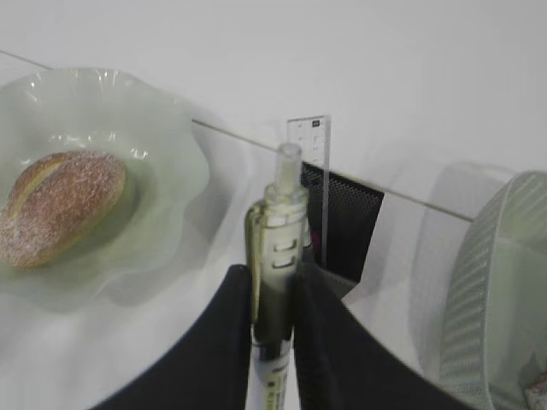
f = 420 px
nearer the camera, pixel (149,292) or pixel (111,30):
pixel (149,292)
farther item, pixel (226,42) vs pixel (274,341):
pixel (226,42)
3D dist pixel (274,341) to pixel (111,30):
47.8 cm
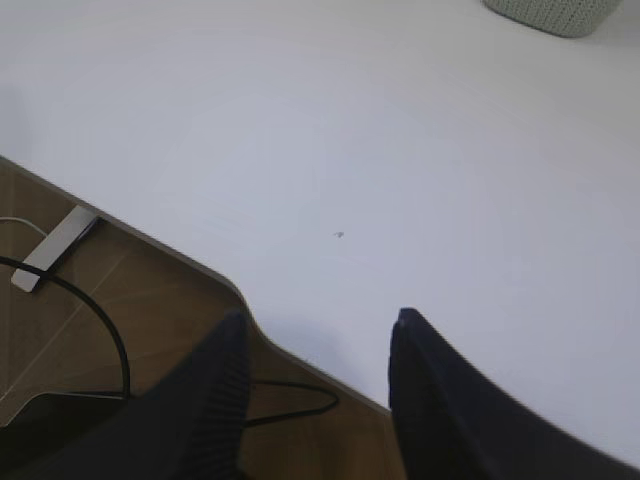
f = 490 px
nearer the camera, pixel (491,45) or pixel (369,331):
pixel (369,331)
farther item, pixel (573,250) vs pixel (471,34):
pixel (471,34)
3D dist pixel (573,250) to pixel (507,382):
12.0 cm
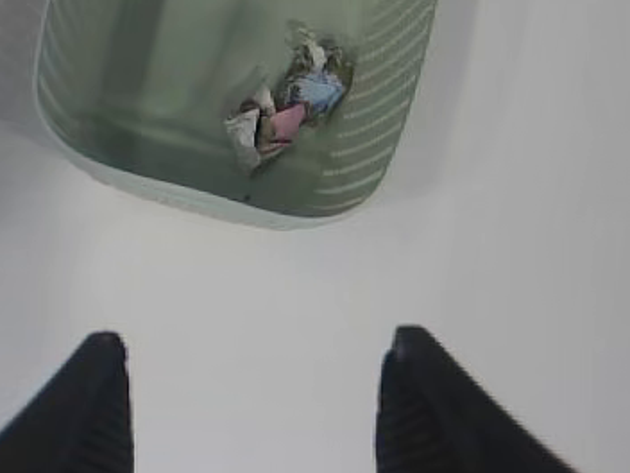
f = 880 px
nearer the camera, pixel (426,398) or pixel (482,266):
pixel (426,398)
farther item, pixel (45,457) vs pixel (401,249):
pixel (401,249)
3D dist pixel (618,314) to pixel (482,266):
7.4 cm
